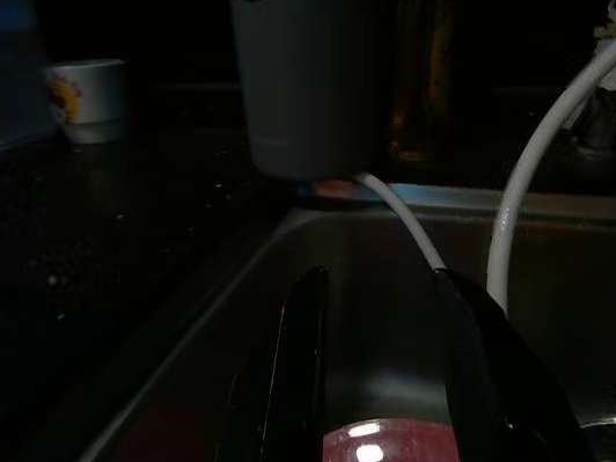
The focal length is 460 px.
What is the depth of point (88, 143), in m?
0.515
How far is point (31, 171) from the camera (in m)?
0.430
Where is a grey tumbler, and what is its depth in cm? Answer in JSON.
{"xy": [313, 9], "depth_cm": 33.3}
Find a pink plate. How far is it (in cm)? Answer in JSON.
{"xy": [385, 455], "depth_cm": 31.1}
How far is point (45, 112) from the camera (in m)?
0.513
